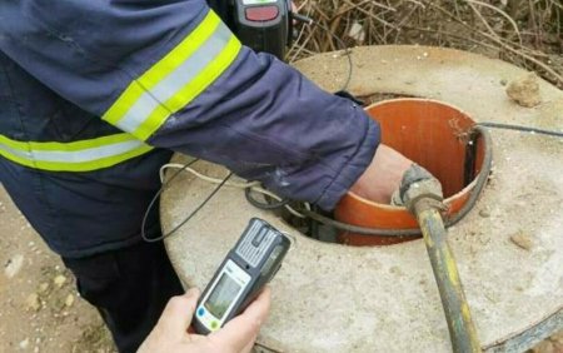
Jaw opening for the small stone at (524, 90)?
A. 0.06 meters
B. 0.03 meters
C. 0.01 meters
A

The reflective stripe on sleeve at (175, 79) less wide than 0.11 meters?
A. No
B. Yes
B

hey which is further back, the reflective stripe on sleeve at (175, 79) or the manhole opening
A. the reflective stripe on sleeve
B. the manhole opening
B

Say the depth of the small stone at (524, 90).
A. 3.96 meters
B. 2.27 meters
B

